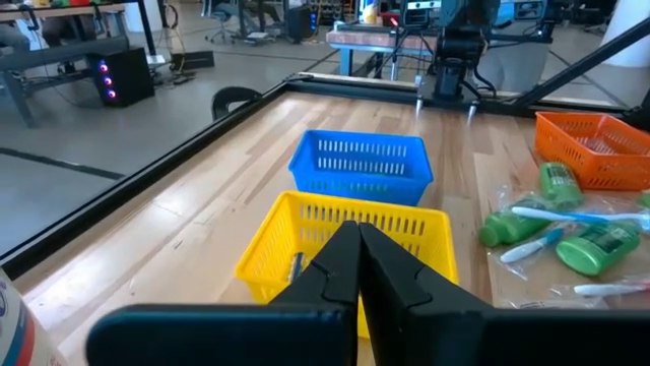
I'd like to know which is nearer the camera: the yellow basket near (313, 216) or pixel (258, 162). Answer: It's the yellow basket near (313, 216).
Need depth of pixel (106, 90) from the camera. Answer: Looks like 124.0 inches.
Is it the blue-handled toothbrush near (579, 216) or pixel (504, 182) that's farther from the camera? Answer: Pixel (504, 182) is deeper.
